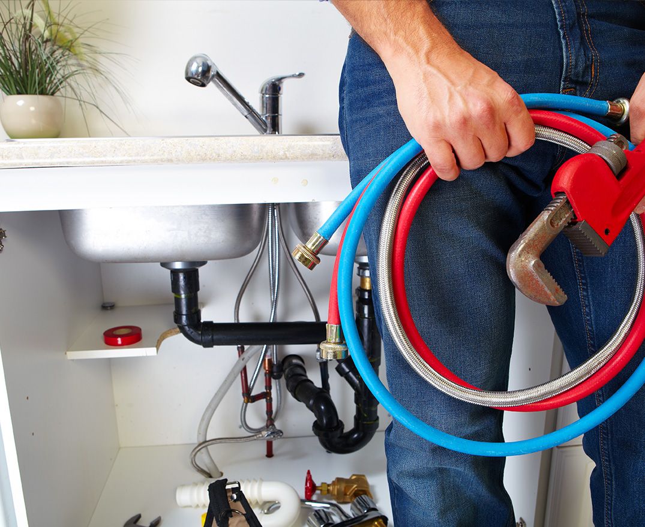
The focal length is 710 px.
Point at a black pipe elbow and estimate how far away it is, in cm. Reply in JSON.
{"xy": [311, 396], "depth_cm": 135.7}
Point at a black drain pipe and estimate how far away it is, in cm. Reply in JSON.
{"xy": [352, 377], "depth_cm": 137.1}
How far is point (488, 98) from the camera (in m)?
0.714
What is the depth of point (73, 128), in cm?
142.6
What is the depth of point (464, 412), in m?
0.819
